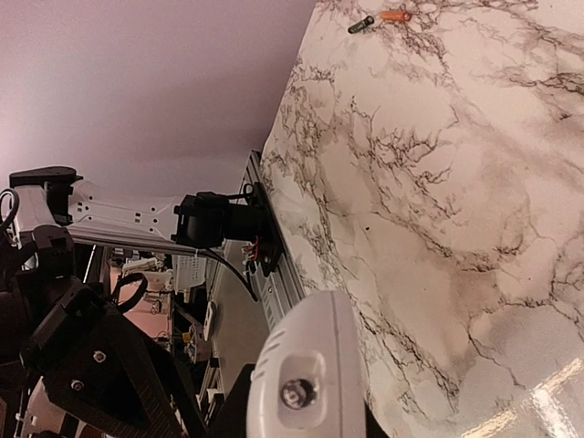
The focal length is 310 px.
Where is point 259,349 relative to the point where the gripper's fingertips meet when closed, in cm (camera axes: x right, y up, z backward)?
(-4.5, -17.5, -40.8)

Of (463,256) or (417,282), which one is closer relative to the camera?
(463,256)

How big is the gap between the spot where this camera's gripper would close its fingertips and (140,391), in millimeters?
79

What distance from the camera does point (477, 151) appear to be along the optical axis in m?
0.178

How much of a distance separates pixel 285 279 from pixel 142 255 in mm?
1059

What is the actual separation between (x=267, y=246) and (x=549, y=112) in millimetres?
416

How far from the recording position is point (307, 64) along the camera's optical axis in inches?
18.47

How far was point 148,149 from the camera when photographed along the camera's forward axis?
63.7 centimetres

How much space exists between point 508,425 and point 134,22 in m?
0.719

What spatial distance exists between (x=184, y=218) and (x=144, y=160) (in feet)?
0.926

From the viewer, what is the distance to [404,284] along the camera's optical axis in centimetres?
23.0

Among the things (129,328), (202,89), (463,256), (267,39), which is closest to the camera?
(129,328)

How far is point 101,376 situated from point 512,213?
0.799ft

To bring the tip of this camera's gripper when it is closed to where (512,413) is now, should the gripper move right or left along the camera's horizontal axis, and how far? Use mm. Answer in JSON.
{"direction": "right", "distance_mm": 128}

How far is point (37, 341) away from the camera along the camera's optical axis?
124mm

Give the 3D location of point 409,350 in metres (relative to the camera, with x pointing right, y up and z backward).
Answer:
(0.094, -0.102, -0.212)

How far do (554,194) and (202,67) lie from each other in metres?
0.593

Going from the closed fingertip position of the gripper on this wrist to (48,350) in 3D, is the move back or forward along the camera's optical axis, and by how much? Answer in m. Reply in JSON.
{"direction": "forward", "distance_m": 0.032}

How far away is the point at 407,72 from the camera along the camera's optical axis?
248 mm

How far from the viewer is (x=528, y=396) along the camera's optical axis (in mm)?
116

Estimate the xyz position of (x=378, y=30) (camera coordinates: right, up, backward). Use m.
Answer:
(0.102, 0.204, -0.293)

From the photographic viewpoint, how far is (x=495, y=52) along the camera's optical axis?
0.526ft

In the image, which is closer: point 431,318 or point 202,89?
point 431,318

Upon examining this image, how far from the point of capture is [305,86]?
461mm

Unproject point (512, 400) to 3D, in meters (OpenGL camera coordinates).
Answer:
(0.130, -0.104, -0.125)

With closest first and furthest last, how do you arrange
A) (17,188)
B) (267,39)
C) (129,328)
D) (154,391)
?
(154,391) < (129,328) < (17,188) < (267,39)
